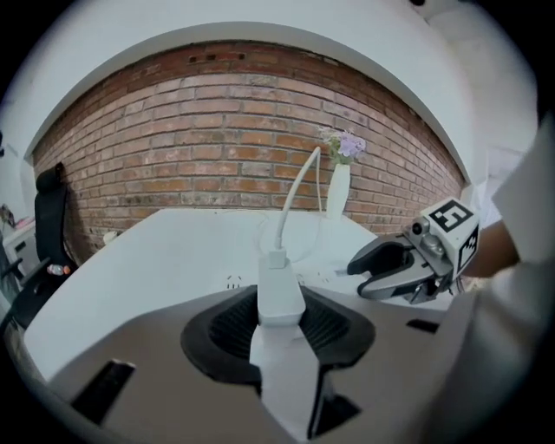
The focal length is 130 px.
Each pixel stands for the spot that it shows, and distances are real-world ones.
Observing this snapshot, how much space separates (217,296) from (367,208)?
2.541 feet

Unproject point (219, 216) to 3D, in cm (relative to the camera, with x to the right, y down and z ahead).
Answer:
(-19.9, -1.8, 43.2)

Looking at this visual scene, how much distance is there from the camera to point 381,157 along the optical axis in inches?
20.99

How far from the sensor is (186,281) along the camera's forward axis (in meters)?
0.152

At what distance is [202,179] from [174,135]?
207mm

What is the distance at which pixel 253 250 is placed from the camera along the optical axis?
0.270m

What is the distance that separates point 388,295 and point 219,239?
337mm

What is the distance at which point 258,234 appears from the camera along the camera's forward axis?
343mm

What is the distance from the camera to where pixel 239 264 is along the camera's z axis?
197mm

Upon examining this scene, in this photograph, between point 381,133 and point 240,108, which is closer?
point 240,108

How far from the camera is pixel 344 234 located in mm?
386

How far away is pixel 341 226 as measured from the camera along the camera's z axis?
446 millimetres

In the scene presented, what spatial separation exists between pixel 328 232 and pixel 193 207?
517 mm

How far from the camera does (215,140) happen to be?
407 mm

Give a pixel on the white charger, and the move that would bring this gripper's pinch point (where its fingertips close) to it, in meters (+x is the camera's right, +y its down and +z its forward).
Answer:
(280,291), offset (-0.006, -0.001, -0.020)

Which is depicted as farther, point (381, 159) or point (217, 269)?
point (381, 159)

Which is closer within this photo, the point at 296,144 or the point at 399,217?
the point at 296,144

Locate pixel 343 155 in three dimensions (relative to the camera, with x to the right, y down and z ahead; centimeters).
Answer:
(21.9, -21.7, 37.8)
